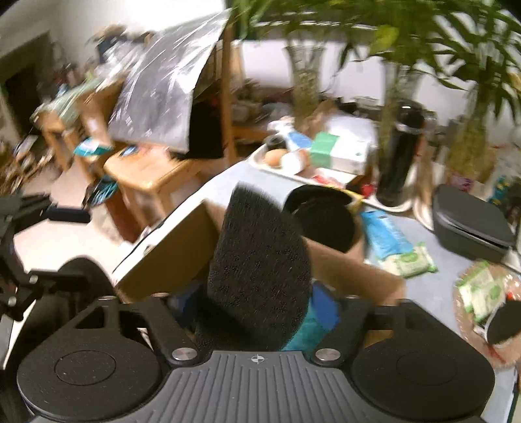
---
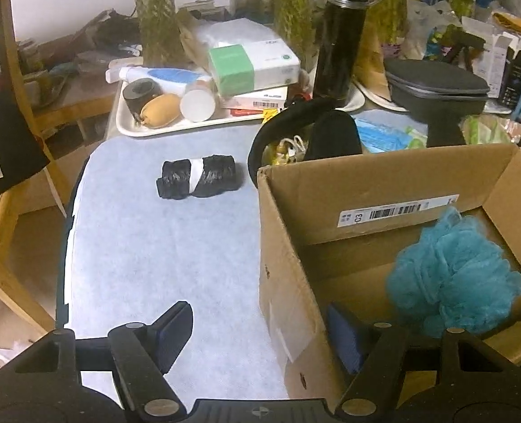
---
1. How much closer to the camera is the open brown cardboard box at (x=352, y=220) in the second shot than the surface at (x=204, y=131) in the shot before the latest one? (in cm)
52.8 centimetres
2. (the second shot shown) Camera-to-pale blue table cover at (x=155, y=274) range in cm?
33.7 centimetres
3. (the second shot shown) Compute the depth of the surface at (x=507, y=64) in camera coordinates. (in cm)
54.0 centimetres
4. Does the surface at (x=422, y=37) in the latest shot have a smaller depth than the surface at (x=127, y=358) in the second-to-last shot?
No
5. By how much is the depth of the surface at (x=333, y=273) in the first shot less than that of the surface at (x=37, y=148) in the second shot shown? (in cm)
30.1 centimetres
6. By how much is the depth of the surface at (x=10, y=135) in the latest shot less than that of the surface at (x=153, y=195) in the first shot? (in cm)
25.8 centimetres
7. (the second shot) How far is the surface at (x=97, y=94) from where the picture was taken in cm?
74.2 centimetres
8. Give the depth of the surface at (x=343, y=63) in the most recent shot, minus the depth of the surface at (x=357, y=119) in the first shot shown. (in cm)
-12.3 centimetres
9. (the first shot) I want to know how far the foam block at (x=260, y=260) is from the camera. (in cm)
12.5 centimetres
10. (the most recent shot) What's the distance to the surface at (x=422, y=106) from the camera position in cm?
50.1 centimetres
